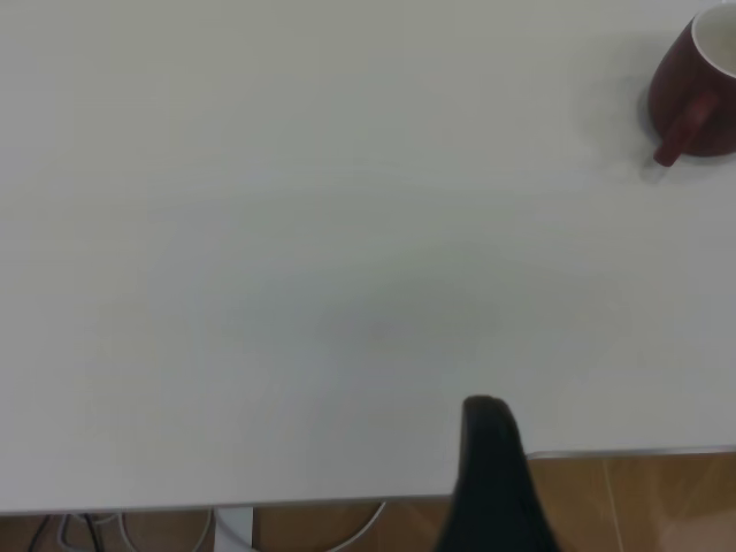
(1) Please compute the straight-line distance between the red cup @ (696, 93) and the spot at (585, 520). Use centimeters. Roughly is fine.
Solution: Around 83 cm.
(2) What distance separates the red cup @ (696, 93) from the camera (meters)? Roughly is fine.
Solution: 0.50 m.
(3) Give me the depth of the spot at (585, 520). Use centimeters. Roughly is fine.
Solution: Approximately 114 cm.
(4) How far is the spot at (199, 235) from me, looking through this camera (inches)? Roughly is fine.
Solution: Around 21 in.
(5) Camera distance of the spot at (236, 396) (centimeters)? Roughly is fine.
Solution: The camera is 47 cm from the spot at (236, 396).
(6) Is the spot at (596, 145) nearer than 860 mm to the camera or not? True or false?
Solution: True.
